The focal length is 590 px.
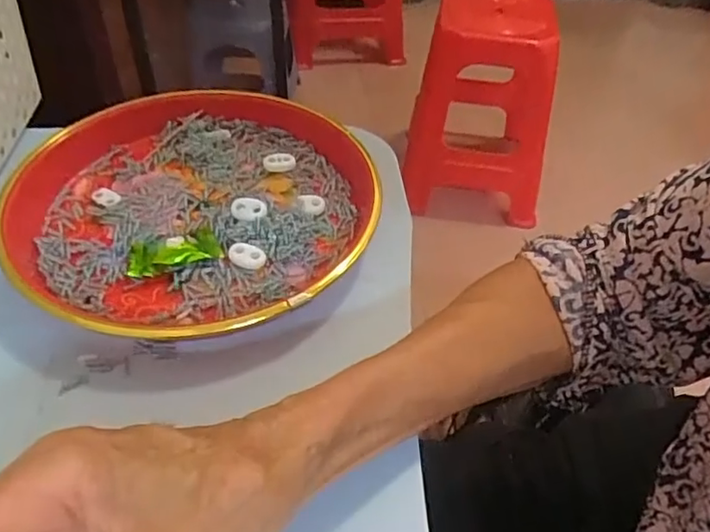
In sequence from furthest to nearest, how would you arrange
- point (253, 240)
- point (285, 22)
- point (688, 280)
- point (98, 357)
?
1. point (285, 22)
2. point (253, 240)
3. point (98, 357)
4. point (688, 280)

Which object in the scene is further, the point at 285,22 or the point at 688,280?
the point at 285,22

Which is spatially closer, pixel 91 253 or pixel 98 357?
pixel 98 357

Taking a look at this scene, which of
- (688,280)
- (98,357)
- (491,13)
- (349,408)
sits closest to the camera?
(349,408)

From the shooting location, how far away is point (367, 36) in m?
2.26

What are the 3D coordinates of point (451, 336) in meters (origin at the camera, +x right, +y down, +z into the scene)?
(0.047, 0.034, 0.280)

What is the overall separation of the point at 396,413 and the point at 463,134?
1.73 metres

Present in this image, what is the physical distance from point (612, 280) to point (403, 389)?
139 millimetres

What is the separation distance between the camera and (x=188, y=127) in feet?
1.46

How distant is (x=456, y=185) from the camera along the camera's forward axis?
4.822 feet

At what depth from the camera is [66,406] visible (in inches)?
12.03

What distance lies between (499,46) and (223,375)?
1.19 meters

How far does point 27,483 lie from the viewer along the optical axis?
0.609ft

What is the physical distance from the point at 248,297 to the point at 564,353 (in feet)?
0.59

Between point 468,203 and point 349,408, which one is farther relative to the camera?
point 468,203

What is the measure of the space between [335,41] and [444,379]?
220.4 cm

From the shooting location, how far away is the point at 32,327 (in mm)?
333

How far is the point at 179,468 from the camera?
199mm

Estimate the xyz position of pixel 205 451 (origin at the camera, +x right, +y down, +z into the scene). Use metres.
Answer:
(-0.050, 0.062, 0.205)

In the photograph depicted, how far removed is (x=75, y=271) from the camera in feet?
1.17

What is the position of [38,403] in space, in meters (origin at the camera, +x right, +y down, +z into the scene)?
(-0.155, 0.067, 0.306)

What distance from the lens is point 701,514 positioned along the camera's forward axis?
0.29m

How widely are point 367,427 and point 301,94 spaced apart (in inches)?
82.29
